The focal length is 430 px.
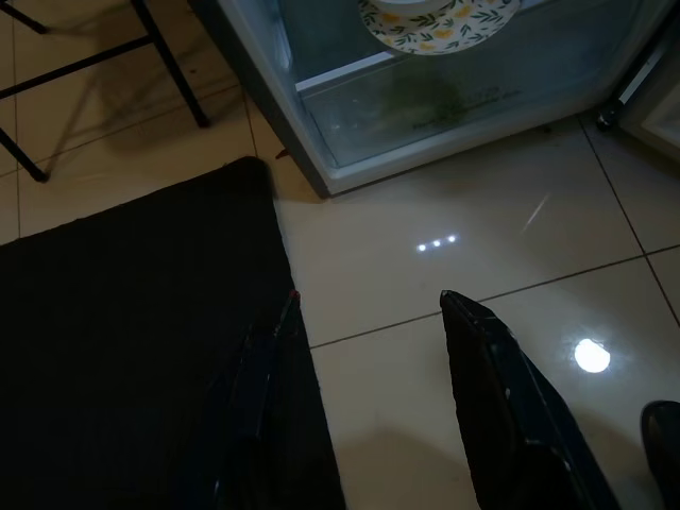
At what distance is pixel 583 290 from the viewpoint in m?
0.530

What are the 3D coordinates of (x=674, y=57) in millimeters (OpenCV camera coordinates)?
(316, -186, 396)

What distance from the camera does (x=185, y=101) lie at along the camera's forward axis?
72.7 cm

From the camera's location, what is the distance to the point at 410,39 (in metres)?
0.358

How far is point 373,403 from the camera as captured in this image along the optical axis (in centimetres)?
53.9

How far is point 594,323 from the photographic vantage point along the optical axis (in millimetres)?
520

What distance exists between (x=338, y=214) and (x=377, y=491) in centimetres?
36.0

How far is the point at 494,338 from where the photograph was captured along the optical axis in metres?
0.081

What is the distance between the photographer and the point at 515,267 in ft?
1.803

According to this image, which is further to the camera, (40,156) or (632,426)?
(40,156)

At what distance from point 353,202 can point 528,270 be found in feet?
0.822

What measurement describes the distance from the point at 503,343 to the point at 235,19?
0.278 metres

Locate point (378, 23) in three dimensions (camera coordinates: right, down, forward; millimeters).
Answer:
(36, -202, 369)

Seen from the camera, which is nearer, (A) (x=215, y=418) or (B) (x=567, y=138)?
(A) (x=215, y=418)

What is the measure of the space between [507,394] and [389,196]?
21.31 inches

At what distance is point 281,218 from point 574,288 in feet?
1.328

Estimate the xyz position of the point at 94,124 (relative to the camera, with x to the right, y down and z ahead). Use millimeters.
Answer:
(-433, -234, 758)

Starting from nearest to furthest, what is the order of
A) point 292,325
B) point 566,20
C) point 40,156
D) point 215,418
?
point 215,418
point 292,325
point 566,20
point 40,156

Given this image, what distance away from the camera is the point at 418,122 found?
50.2 centimetres

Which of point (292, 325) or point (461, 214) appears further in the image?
point (461, 214)

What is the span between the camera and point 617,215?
1.778 feet

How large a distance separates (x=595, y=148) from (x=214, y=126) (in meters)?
0.568

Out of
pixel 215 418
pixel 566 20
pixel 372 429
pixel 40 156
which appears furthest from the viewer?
pixel 40 156
